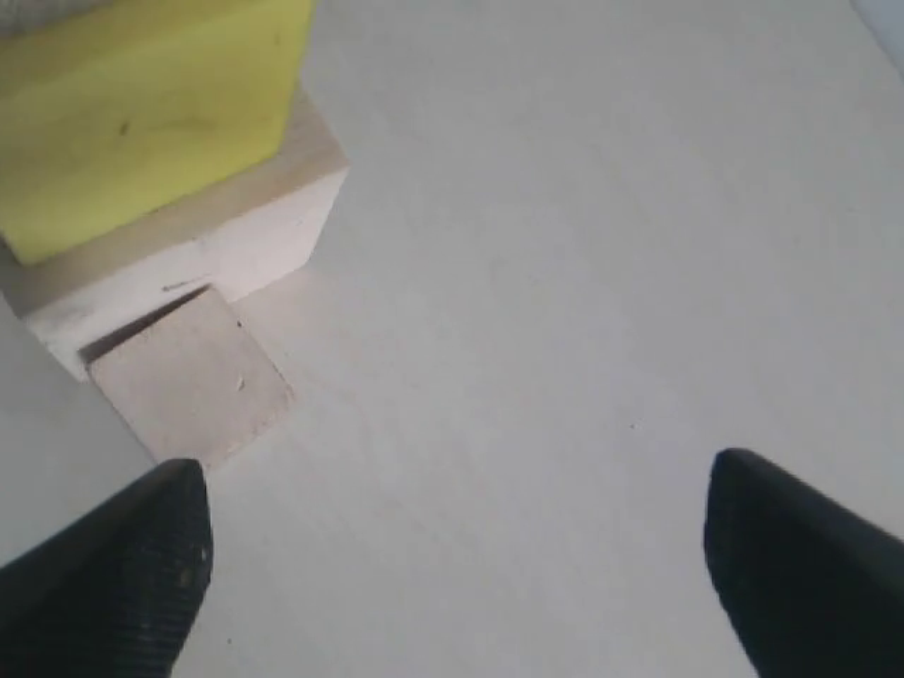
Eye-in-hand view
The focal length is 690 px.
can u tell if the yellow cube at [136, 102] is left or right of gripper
Left.
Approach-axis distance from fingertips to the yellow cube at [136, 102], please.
0.6in.
